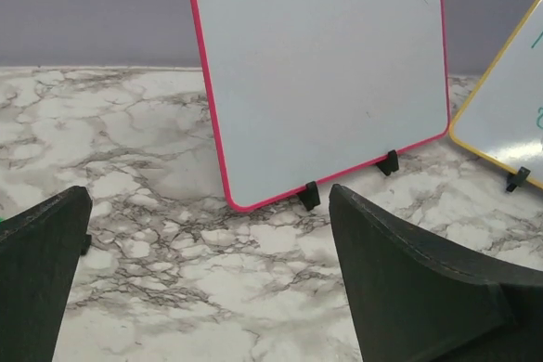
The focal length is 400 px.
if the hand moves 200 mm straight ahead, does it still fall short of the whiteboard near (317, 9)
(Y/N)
Y
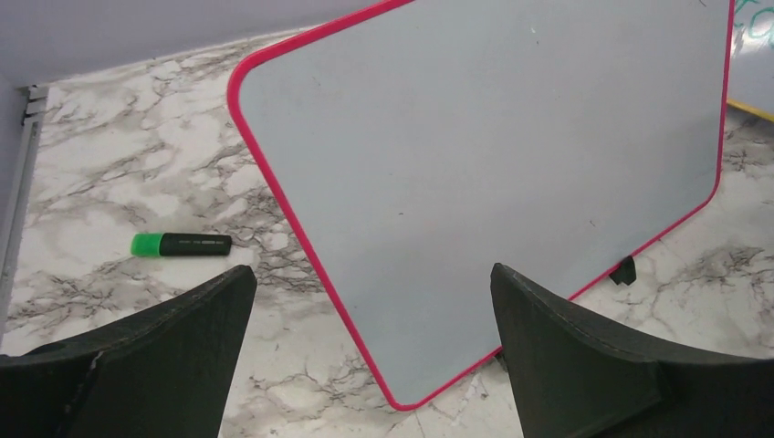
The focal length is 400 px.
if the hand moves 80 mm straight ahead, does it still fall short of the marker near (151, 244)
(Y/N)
Y
